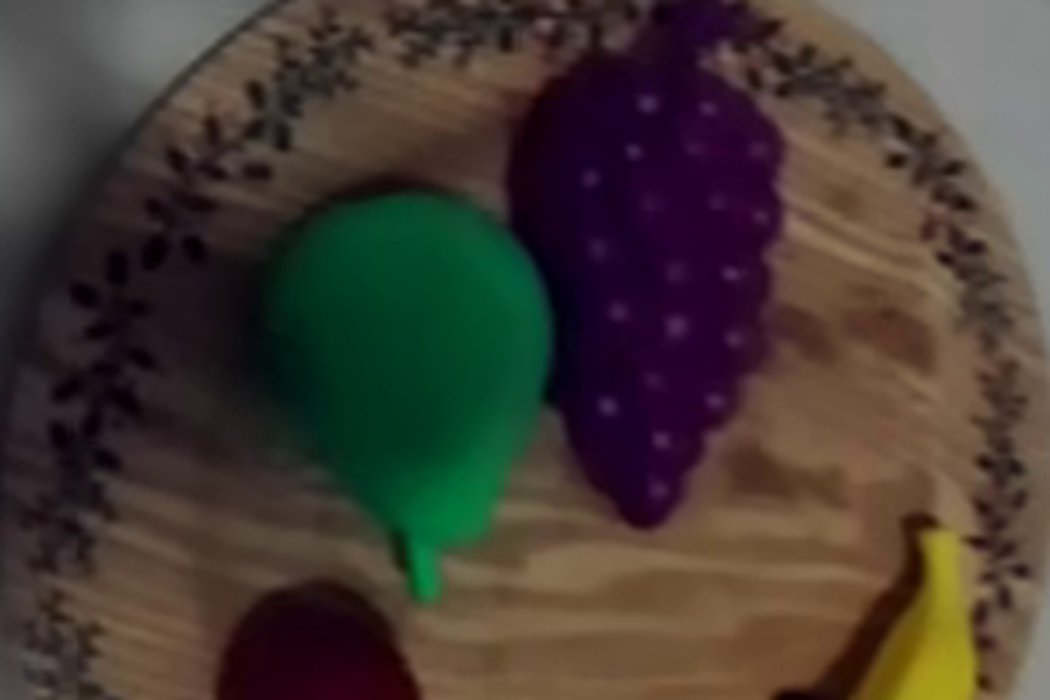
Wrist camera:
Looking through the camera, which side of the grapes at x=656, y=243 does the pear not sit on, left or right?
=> right
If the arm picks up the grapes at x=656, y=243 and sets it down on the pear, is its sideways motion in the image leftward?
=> yes
